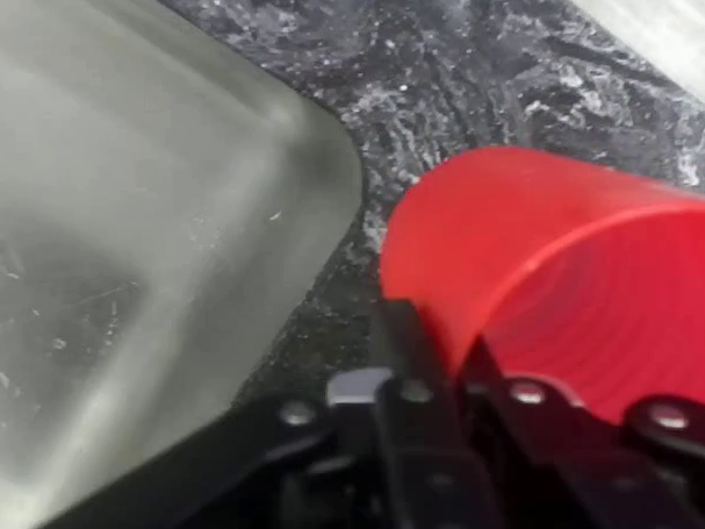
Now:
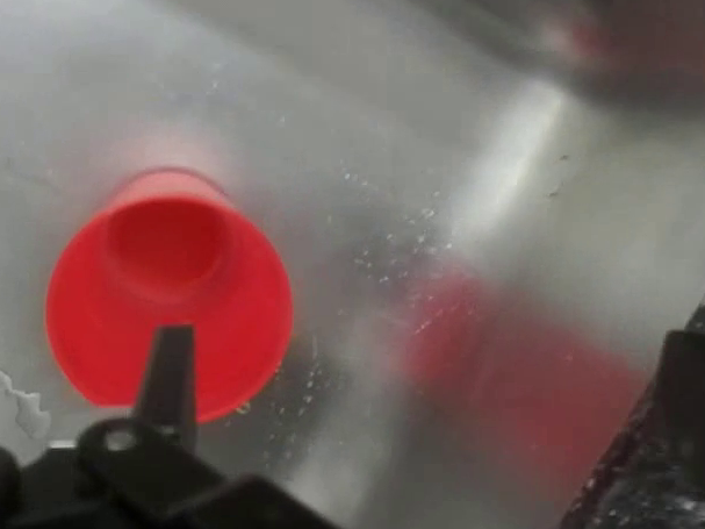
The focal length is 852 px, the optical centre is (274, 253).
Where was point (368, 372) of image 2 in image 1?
[153, 329]
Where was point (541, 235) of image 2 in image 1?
[267, 246]
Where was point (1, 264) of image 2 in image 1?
out of view
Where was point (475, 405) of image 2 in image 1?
[208, 358]
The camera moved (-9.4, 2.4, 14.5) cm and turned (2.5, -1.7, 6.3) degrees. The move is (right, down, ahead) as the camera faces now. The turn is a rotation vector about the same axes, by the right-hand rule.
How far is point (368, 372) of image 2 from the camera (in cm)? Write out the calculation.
In image 1: (153, 329)
Lens distortion: small
Corrected for the turn = (153, 329) rotated by (-2.5, 1.7, -6.3) degrees = (189, 378)
Disparity in x = 189 - 368 = -179 px
Pixels from centre = 189 - 274 = -85 px
Depth = (focal length × move right - pixels from centre × move ahead) / disparity = (852 × (-9.4) - (-85) × 14.5) / (-179) = (-8008.8 - (-1232.5)) / (-179) = -6776.3 / (-179) = 37.9 cm
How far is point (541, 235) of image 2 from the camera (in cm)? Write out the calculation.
In image 1: (267, 246)
Lens distortion: small
Corrected for the turn = (267, 246) rotated by (-2.5, 1.7, -6.3) degrees = (294, 283)
Disparity in x = 294 - 541 = -247 px
Pixels from centre = 294 - 274 = 20 px
Depth = (focal length × move right - pixels from centre × move ahead) / disparity = (852 × (-9.4) - 20 × 14.5) / (-247) = (-8008.8 - 290) / (-247) = -8298.8 / (-247) = 33.6 cm
